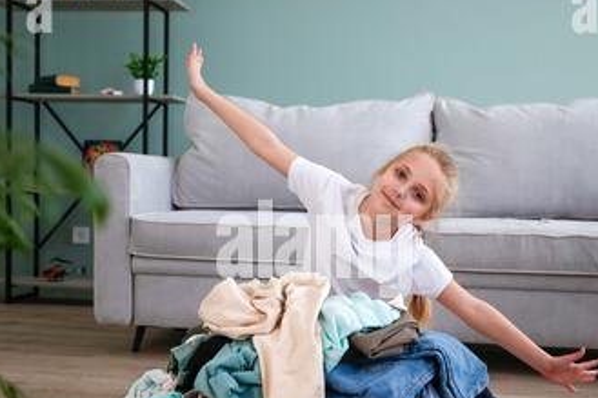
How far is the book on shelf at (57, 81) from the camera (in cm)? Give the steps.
Edges: (39, 78), (80, 82)
Real size ≈ 18.2 cm
Size in pixels = √((80 - 39)² + (82 - 78)²) = 41 px
Focal length ≈ 810 px
Depth = focal length × real size / size in pixels = 810 × 18.2 / 41 = 359.6 cm
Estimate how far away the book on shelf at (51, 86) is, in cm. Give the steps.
Edges: (28, 86), (79, 86)
Real size ≈ 22.6 cm
Size in pixels = 79 - 28 = 51 px
Depth = focal length × real size / size in pixels = 810 × 22.6 / 51 = 358.9 cm
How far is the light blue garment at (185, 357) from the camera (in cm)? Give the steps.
Edges: (208, 332), (173, 387)
Real size ≈ 12.4 cm
Size in pixels = √((208 - 173)² + (387 - 332)²) = 65 px
Depth = focal length × real size / size in pixels = 810 × 12.4 / 65 = 154.5 cm
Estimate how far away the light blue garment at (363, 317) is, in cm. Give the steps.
Edges: (325, 370), (400, 311)
Real size ≈ 16.9 cm
Size in pixels = √((400 - 325)² + (370 - 311)²) = 95 px
Depth = focal length × real size / size in pixels = 810 × 16.9 / 95 = 144.1 cm
